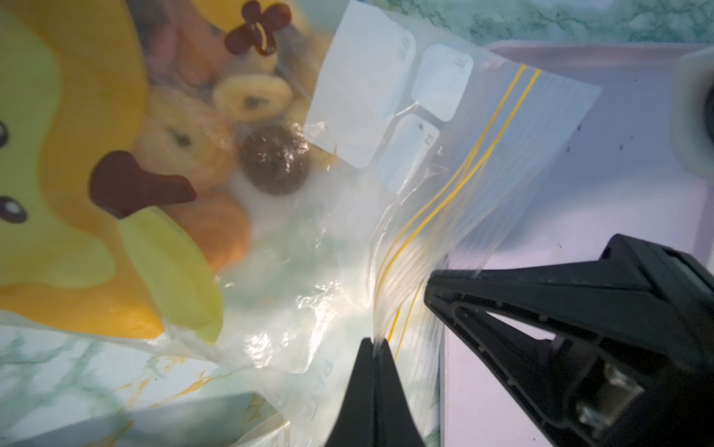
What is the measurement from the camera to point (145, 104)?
93 millimetres

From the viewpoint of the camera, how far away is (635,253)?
102mm

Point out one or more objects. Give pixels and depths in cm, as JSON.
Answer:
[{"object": "ziploc bag", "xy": [348, 248], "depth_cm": 13.8}, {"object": "tray", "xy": [618, 174], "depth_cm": 18.7}]

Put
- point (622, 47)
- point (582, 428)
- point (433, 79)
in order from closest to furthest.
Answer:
point (582, 428) → point (433, 79) → point (622, 47)

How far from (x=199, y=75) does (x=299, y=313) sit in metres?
0.114

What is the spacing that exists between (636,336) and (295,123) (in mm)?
138

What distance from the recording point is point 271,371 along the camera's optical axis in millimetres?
144

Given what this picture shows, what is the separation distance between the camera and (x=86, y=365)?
12.1 cm

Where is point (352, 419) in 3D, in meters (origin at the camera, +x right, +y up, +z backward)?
(-0.004, -0.047, -0.060)

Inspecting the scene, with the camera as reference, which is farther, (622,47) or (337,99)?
(622,47)

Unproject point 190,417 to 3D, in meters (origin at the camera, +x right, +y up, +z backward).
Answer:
(-0.100, -0.109, -0.140)

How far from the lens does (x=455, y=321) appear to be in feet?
0.363

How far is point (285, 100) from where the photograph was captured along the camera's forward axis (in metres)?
0.108

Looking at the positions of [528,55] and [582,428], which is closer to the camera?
[582,428]

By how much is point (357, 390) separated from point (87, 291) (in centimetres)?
11.3

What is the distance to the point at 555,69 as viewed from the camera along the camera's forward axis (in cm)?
15.3

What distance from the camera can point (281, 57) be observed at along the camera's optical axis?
0.103 metres

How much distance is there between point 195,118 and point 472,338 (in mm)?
145
